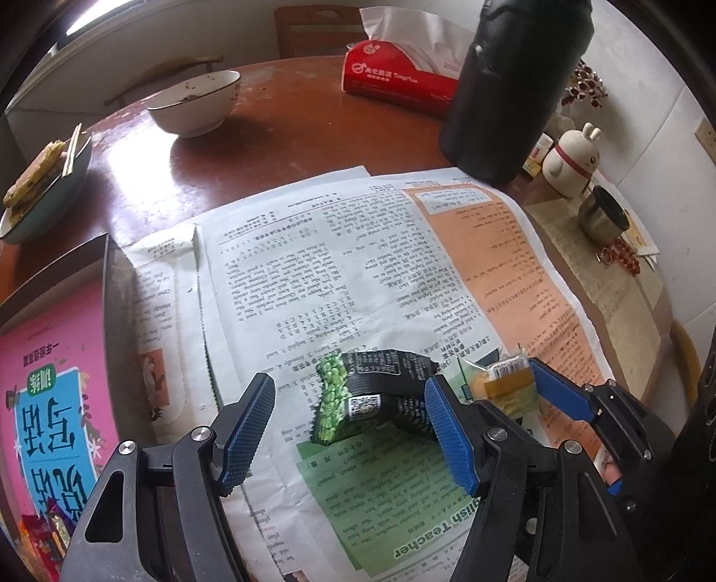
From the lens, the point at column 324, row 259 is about 17.5 cm away.
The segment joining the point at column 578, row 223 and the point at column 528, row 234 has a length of 13.8 cm.
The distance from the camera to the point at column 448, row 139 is 23.9 cm.
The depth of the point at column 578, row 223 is 25.4 cm.
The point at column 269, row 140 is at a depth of 23.7 cm.
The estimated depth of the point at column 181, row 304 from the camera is 15.0 cm.
